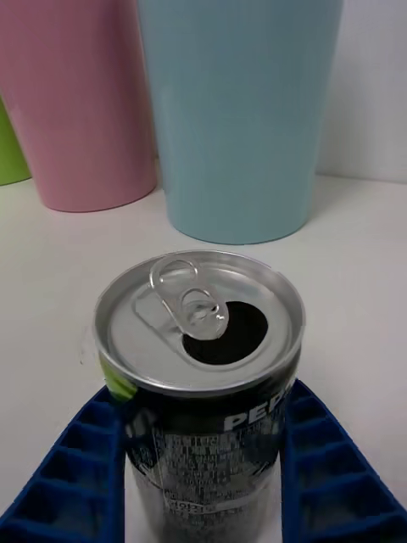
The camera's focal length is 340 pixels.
**Question:** Would the point at (58,211) be more than 80cm from the camera in this shot? Yes or no?
**Answer:** No

**Question:** What's the z-distance of the point at (41,451) from the camera? Reply in plain English.
**Answer:** The camera depth at the point at (41,451) is 15.9cm.

**Question:** Determine whether the point at (358,66) is located at a distance greater than 30cm from the camera. Yes or no?
**Answer:** Yes

**Question:** Tell me the distance from the camera to the point at (331,343). Reply in plain English.
**Answer:** Measured from the camera, the point at (331,343) is 20.4cm away.

**Question:** How far apart are the point at (58,211) and the point at (382,264) in real space, point to point? Reply in plain English.
**Answer:** The point at (58,211) and the point at (382,264) sit about 33.9cm from each other.

**Question:** What distance separates the point at (160,243) from the camera? Reply in plain English.
**Answer:** Measured from the camera, the point at (160,243) is 31.2cm away.

